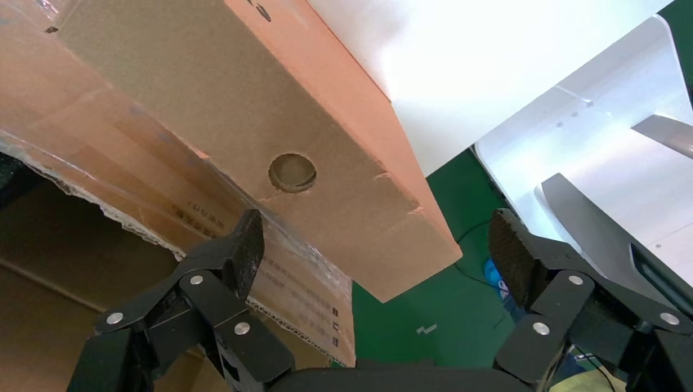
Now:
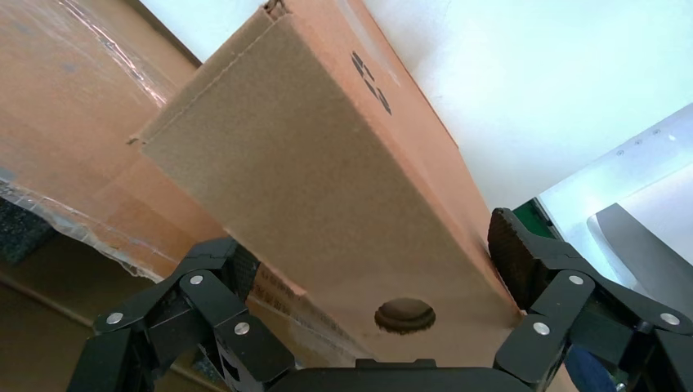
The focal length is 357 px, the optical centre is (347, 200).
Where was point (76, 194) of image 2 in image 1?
[10, 122]
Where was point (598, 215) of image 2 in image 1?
[544, 185]
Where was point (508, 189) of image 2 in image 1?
[435, 146]
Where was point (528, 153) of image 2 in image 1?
[449, 112]
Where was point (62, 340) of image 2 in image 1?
[22, 299]
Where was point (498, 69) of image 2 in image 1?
[414, 33]
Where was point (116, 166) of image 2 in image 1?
[51, 106]
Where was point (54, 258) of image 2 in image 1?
[10, 223]
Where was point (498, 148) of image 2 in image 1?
[421, 107]
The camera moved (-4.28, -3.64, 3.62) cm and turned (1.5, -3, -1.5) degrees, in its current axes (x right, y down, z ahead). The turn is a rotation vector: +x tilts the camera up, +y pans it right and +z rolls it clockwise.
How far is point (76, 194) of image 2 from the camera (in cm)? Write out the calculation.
Match in image 1: (10, 122)
Lens distortion: small
With the camera's turn undone = (10, 122) rotated by (-1.5, 3, 1.5) degrees = (47, 127)
Shift in y = 127 - 194 = -67 px
Pixels from centre = 127 - 200 = -73 px
Depth = (focal length * move down - pixels from centre * move ahead) / shift = (357 * (-3.64) - (-73) * 3.62) / (-67) = (-1299.48 - (-264.26)) / (-67) = -1035.22 / (-67) = 15.5 cm
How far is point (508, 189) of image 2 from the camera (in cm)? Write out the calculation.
Match in image 1: (435, 146)
Lens distortion: small
With the camera's turn undone = (435, 146) rotated by (-1.5, 3, 1.5) degrees = (456, 157)
Shift in x = 456 - 508 = -52 px
Pixels from centre = 456 - 347 = 109 px
Depth = (focal length * move right - pixels from centre * move ahead) / shift = (357 * (-4.28) - 109 * 3.62) / (-52) = (-1527.96 - 394.58) / (-52) = -1922.54 / (-52) = 37.0 cm
